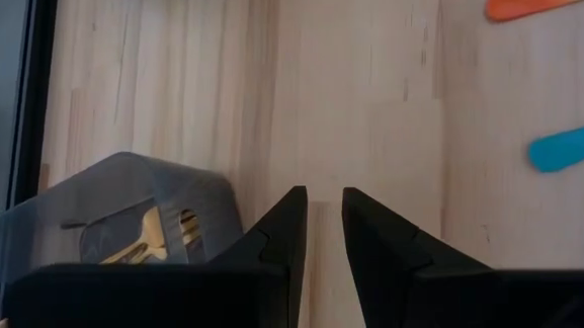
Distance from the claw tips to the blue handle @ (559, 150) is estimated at 139 mm.
